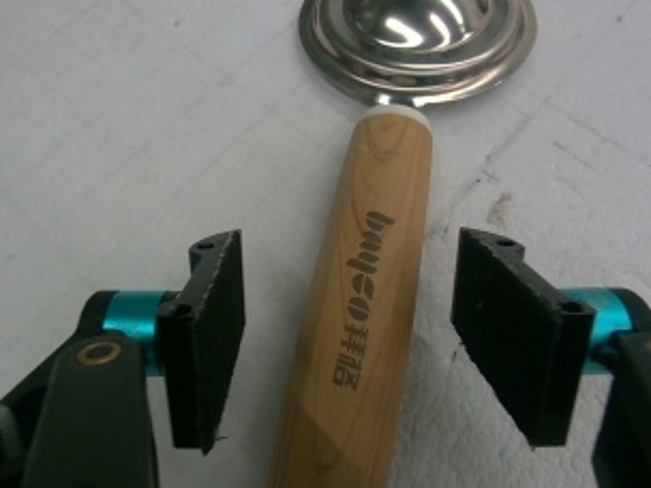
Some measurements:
Between the point at (133, 31) and the point at (380, 407), the lens is nearest to the point at (380, 407).
Between the point at (459, 296) and the point at (504, 31), the lens is nearest to the point at (459, 296).
Between the point at (568, 238) and the point at (73, 35), the lens is nearest to the point at (568, 238).
Seen from the camera, the point at (440, 189) lies at a depth of 0.131 meters.
The segment joining the point at (380, 407) and the point at (73, 35) has a length of 0.153 meters.
